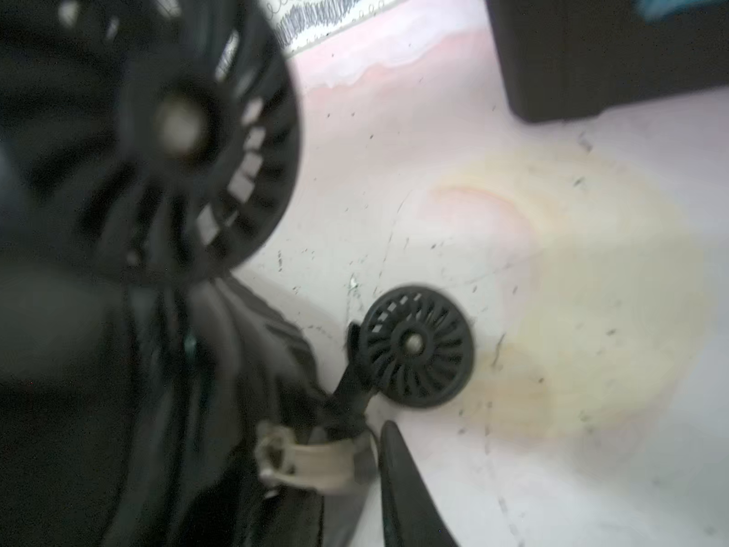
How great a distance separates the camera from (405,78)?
25.1cm

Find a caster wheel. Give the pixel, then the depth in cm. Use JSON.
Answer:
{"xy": [418, 345], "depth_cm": 15.7}

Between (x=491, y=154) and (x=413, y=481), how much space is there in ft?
0.589

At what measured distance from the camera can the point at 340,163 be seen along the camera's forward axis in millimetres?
257

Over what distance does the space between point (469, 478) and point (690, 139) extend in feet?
0.588

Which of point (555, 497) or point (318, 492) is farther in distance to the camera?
point (555, 497)

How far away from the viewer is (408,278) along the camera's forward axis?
7.63 inches

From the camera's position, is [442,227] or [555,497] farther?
[442,227]

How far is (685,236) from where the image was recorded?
0.456ft

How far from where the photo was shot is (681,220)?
14.1cm

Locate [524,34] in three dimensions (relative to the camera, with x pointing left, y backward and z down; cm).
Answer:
(-6.7, -13.2, -9.4)

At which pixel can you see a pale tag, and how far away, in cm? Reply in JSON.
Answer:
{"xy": [314, 465], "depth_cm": 7.6}

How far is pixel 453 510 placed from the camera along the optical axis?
0.147 meters

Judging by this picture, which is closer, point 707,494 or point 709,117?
point 707,494

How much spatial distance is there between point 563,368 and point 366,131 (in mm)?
206

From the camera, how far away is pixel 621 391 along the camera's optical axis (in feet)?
0.438

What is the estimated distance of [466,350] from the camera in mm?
154

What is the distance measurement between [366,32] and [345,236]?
0.209 metres

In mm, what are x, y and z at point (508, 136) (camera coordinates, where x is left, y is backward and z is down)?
(-88, -191, -78)
